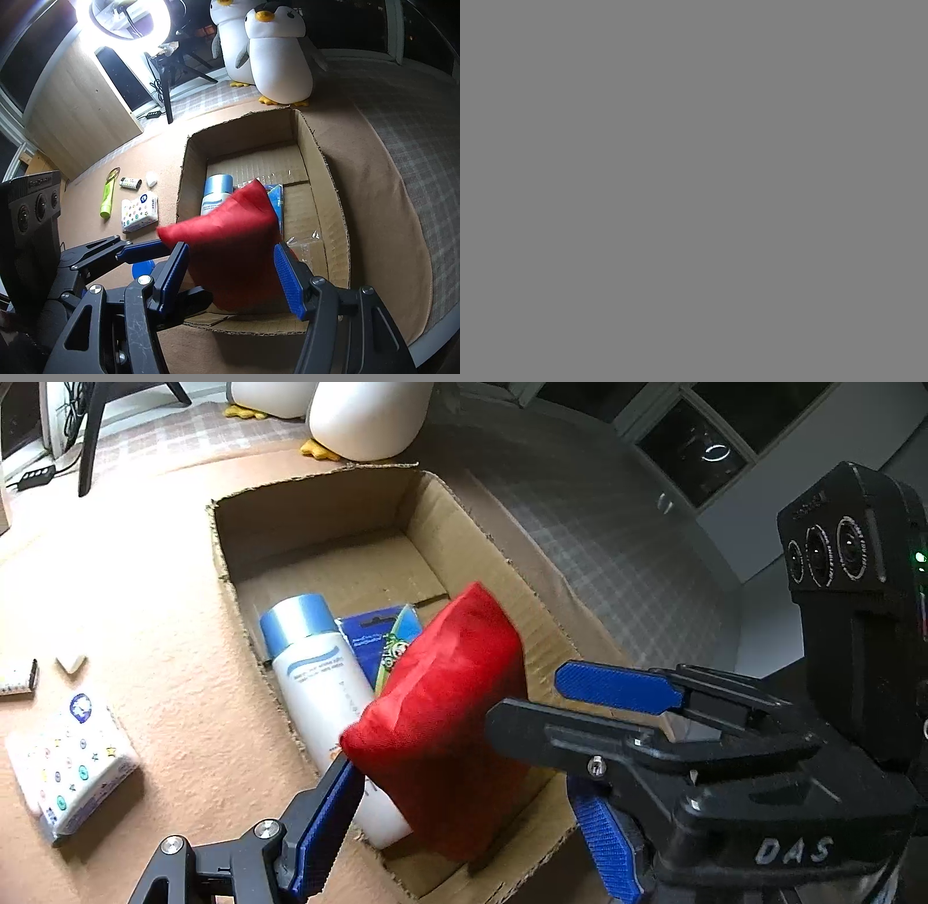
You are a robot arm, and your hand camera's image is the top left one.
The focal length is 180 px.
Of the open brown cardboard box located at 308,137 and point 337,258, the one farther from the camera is the open brown cardboard box located at 308,137.
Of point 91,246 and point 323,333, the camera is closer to point 323,333.
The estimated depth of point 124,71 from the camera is 38.3 cm.
